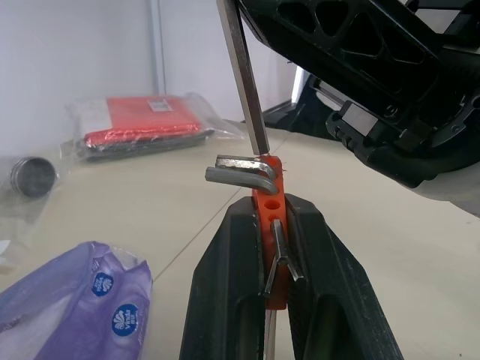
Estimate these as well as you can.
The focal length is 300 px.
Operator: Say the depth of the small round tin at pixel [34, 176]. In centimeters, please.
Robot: roughly 42.6 centimeters
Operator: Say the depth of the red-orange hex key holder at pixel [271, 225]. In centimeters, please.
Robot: roughly 7.7 centimeters
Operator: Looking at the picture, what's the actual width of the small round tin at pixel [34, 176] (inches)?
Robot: roughly 2.4 inches
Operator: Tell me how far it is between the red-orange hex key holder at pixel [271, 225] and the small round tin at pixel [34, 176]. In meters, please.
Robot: roughly 0.464 meters
